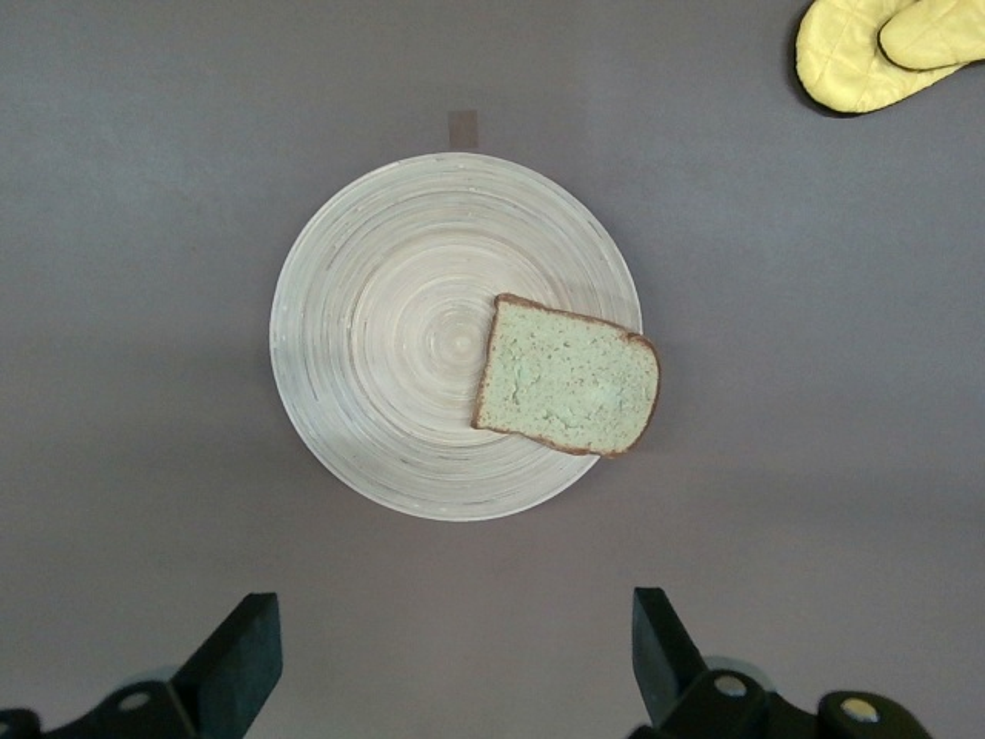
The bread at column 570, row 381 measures fourteen centimetres across.
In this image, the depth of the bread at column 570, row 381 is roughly forty-eight centimetres.
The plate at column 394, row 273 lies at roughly fifty centimetres from the camera.
